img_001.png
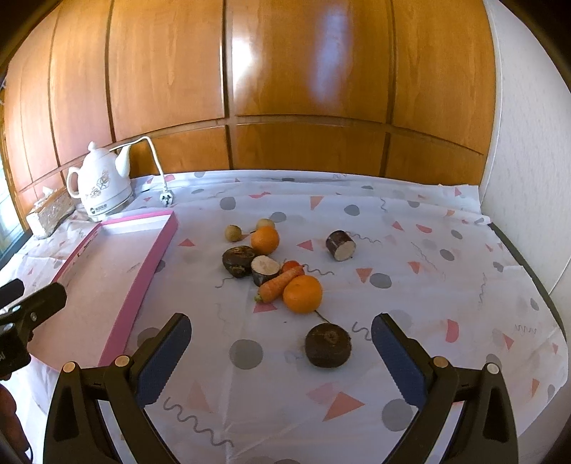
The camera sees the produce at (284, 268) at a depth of 9.8 in.
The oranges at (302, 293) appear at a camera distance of 8.2 in.
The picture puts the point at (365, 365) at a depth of 6.6 in.
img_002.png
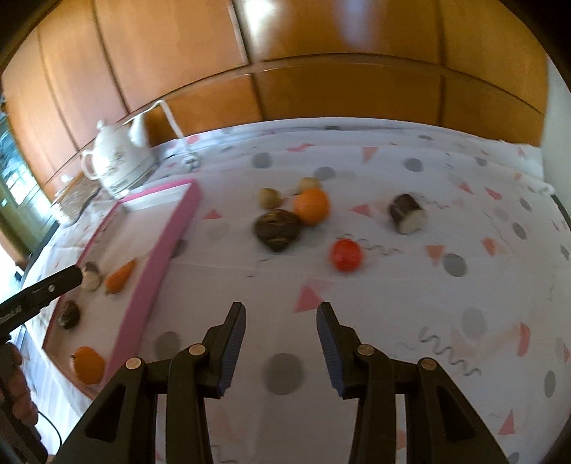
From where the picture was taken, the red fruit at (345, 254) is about 6.9 in away.
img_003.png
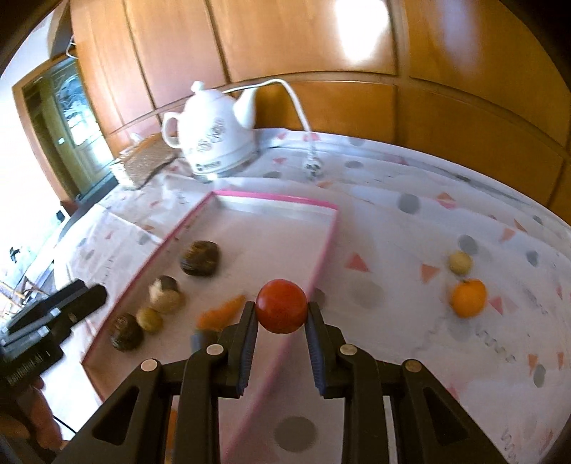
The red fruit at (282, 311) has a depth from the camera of 4.2 in.
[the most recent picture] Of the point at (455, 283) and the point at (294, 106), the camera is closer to the point at (455, 283).
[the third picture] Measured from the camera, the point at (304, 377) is 5.8 in away.
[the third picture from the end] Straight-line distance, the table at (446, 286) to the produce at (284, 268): 9.1 in.
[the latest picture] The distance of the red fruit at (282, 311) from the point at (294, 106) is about 16.9 in.
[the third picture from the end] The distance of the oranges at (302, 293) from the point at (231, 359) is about 3.6 in.
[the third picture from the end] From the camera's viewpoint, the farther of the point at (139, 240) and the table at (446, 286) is the point at (139, 240).
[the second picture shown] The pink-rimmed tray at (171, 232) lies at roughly 8.9 in from the camera.
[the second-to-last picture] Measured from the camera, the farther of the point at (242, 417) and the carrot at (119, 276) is the carrot at (119, 276).
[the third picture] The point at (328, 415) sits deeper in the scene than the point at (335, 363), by 2.1 in.
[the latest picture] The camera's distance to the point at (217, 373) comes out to 2.6 in.
